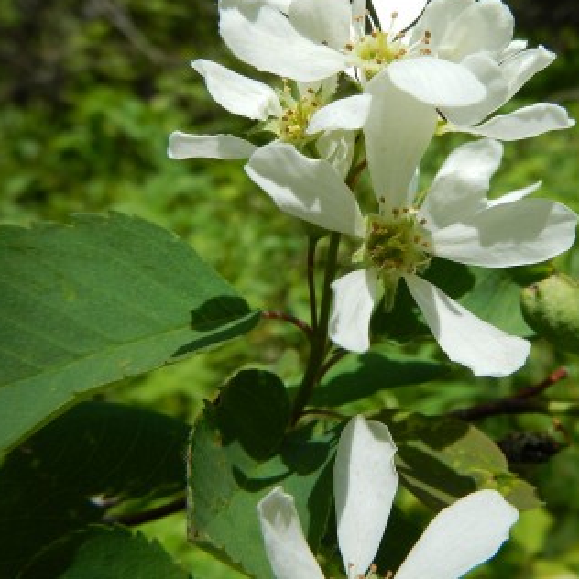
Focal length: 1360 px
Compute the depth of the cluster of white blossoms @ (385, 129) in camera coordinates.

14.0 cm

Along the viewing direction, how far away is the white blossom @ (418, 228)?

14.8 cm

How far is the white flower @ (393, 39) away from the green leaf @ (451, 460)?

4.8 cm

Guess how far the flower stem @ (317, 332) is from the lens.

14.8 cm

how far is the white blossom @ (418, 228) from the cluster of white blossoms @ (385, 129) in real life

1.3 cm

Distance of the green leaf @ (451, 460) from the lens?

14.6 cm

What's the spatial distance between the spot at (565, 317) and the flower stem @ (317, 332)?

2.7 cm

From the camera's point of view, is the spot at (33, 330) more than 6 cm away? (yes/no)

yes

